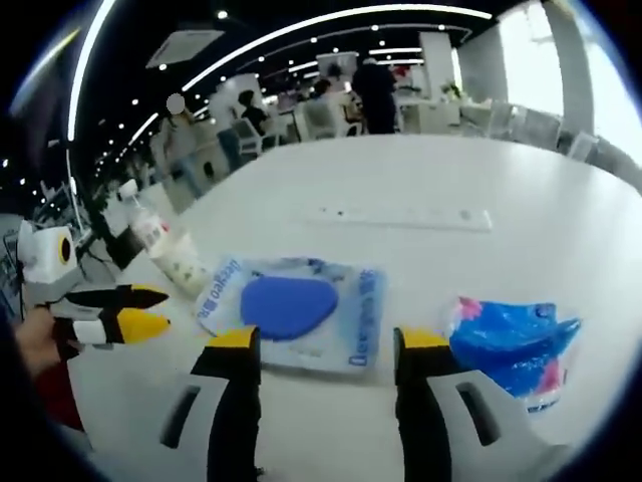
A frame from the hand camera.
What's the additional depth of the spot at (440, 112) compared with the cup at (181, 263)?
[A] 848 millimeters [B] 1860 millimeters
Answer:
[B] 1860 millimeters
Who's closer to the camera, the spot at (195, 80) or the white power strip at (401, 216)?
[A] the white power strip at (401, 216) [B] the spot at (195, 80)
Answer:
[A] the white power strip at (401, 216)
dist the cup at (181, 263) to the spot at (179, 294)?
[A] 21 millimeters [B] 11 millimeters [C] 75 millimeters [D] 40 millimeters
Answer:
[C] 75 millimeters
Check whether the spot at (272, 292) lies at a greater depth than the spot at (254, 139).
[A] Yes [B] No
Answer:
[B] No
Would you say the spot at (247, 94) is behind the spot at (179, 294), depth-wise, from the camera's view?
[A] Yes [B] No
Answer:
[A] Yes
The spot at (285, 273) closer than 120 millimeters to the lens?
[A] Yes [B] No
Answer:
[B] No
